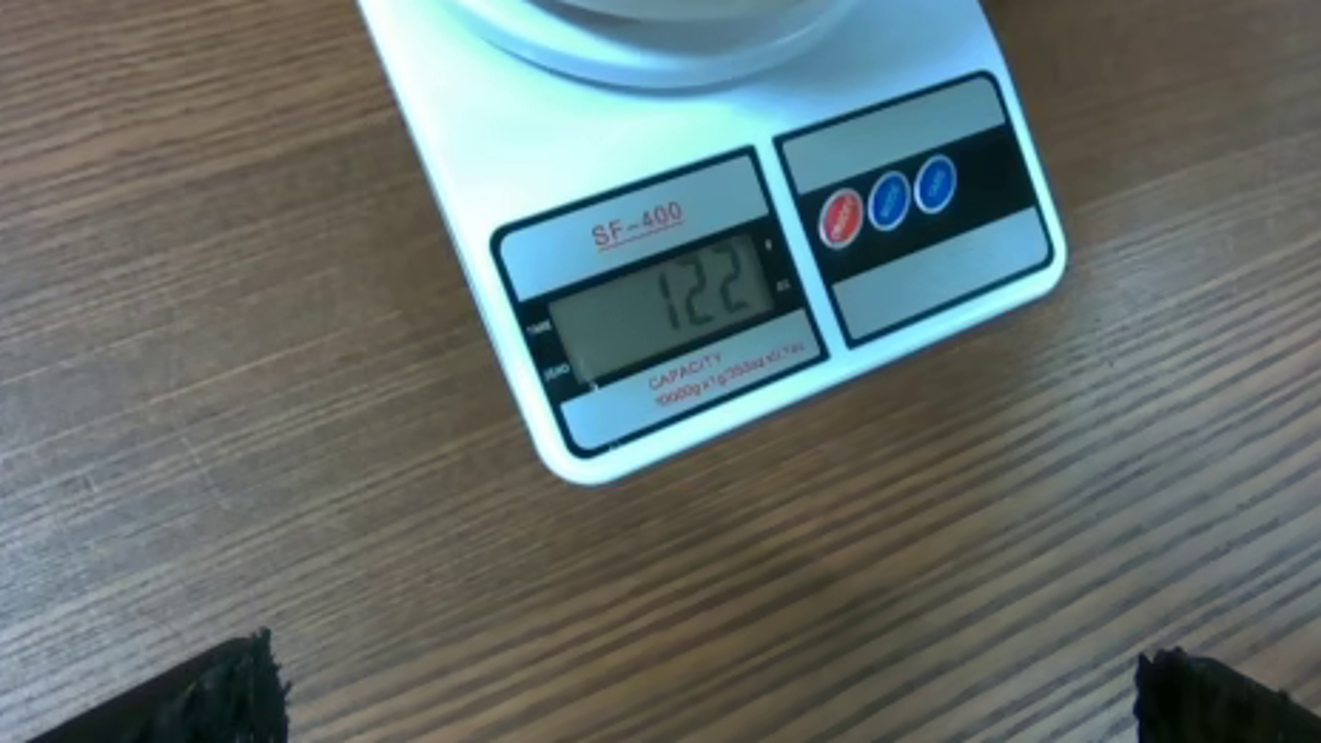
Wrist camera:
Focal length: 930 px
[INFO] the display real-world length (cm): 5.0
